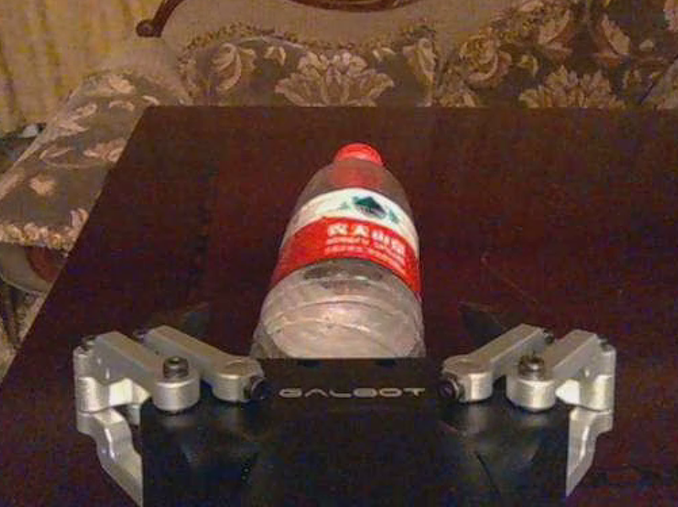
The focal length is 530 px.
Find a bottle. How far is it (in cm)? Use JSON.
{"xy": [343, 298], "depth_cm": 19.4}
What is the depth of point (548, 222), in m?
0.34
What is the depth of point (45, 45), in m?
2.06
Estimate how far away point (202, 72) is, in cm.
135.1
